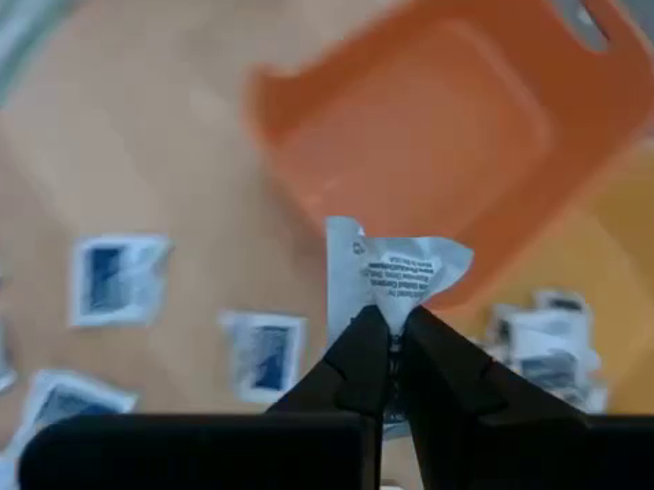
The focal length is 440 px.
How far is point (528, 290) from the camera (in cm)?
28.3
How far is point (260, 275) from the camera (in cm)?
25.3
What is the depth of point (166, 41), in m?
0.261
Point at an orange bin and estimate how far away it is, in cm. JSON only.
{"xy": [443, 133], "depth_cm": 28.7}
